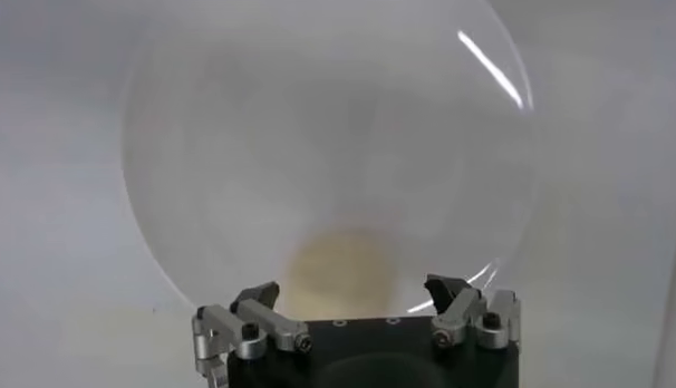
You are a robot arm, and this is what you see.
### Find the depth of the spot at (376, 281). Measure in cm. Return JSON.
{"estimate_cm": 29.2}

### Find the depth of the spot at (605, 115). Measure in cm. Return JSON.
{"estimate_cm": 32.8}

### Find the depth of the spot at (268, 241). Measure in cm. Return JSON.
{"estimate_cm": 28.4}

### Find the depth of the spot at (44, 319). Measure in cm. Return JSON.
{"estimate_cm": 26.5}

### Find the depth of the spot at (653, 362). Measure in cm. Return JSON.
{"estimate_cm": 35.1}

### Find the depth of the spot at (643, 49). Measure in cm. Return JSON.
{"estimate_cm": 33.2}

